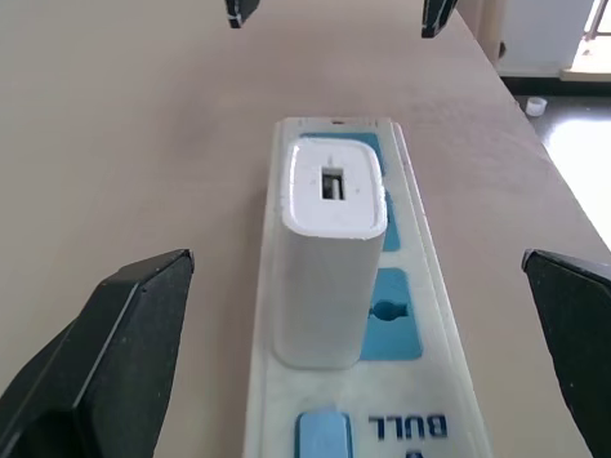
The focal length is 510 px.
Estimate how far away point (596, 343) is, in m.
0.078
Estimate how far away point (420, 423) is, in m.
0.120
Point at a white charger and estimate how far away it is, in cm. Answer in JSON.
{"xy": [331, 225], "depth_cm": 10.7}
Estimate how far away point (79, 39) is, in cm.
38.0
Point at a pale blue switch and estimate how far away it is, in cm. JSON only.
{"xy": [324, 431], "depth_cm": 11.6}
